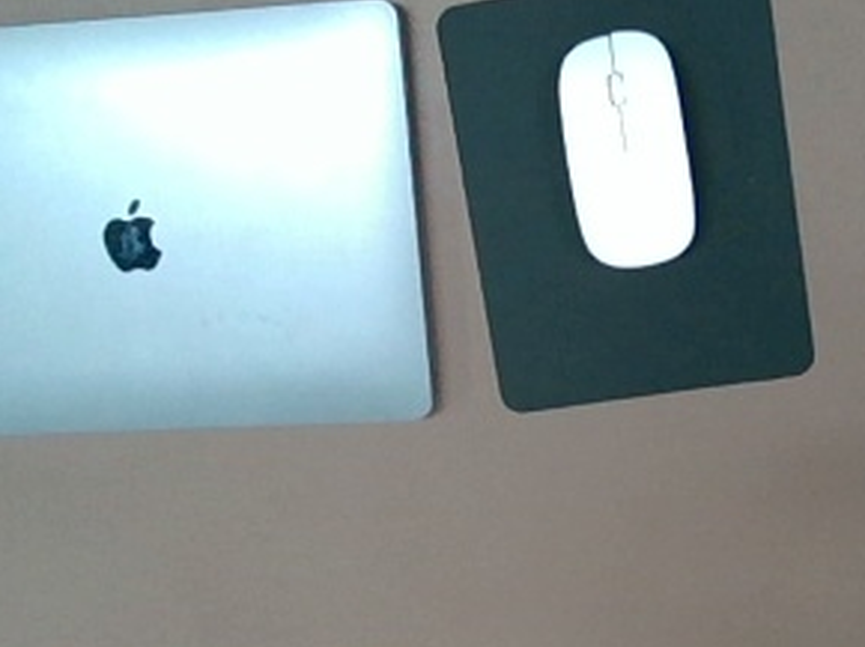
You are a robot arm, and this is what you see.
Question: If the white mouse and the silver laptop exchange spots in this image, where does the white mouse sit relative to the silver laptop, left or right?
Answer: left

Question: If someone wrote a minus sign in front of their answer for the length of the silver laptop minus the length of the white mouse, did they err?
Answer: yes

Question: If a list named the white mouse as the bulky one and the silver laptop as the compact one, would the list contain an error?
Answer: yes

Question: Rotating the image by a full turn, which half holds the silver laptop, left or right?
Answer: left

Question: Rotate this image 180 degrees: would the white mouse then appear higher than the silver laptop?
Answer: no

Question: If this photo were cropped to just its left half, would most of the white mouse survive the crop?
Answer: no

